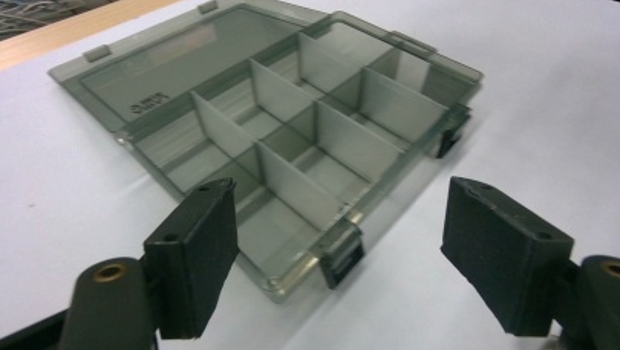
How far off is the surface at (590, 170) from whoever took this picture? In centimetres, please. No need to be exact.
approximately 22 centimetres
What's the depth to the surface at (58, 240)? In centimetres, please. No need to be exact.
approximately 19 centimetres
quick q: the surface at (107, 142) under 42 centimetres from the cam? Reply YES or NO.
YES
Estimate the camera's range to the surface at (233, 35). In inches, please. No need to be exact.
approximately 13 inches
